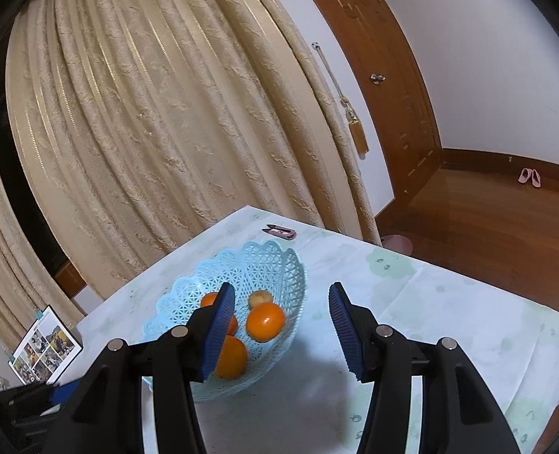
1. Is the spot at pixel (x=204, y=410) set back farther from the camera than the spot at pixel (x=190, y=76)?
No
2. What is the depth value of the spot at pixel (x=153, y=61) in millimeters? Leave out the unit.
563
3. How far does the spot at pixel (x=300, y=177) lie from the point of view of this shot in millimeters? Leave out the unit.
875
